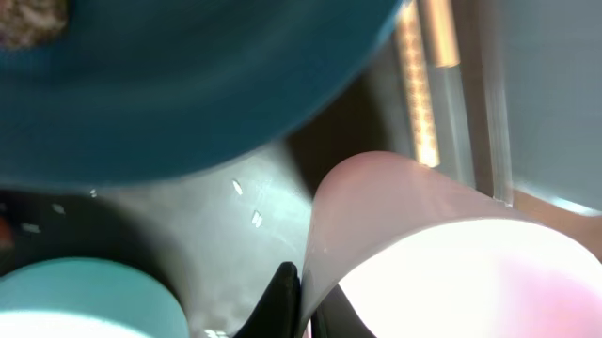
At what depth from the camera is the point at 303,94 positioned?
0.333 ft

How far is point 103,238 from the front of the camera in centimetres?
14.9

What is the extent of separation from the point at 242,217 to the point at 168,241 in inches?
1.56

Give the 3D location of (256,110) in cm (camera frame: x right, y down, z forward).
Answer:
(-1.6, -2.1, 10.6)

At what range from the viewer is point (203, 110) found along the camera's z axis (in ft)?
0.376

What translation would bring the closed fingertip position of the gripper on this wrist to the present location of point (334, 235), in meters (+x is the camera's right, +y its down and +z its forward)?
(0.010, -0.016, -0.010)

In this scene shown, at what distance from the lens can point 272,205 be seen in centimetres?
16.0

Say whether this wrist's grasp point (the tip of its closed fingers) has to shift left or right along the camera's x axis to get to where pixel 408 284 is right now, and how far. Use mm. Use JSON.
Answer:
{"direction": "right", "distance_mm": 43}

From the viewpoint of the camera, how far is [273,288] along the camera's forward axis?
0.073 m

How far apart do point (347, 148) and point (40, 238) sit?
0.504 ft

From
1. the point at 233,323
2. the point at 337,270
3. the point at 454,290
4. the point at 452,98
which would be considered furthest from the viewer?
the point at 233,323

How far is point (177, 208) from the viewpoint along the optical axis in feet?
0.496

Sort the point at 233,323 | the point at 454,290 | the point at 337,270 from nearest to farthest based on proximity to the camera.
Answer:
the point at 337,270 < the point at 454,290 < the point at 233,323

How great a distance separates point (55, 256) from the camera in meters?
0.148

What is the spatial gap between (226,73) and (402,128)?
0.091 meters

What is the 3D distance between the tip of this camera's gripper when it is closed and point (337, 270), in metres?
0.031

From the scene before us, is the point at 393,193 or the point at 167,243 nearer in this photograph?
the point at 393,193

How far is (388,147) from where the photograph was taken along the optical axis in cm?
16.1

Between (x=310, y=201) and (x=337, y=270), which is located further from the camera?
(x=310, y=201)

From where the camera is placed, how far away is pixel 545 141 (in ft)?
0.491

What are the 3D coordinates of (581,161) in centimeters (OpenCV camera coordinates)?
(12.7, -0.4, 13.7)

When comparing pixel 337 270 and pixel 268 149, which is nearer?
pixel 337 270

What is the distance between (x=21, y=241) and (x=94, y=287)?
0.051 m

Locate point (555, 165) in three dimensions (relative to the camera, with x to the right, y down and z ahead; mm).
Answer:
(126, -2, 151)

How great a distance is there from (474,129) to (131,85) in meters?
0.168

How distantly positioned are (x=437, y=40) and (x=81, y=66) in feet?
0.504

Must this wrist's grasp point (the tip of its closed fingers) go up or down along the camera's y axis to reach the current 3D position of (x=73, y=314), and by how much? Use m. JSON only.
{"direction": "down", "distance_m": 0.019}
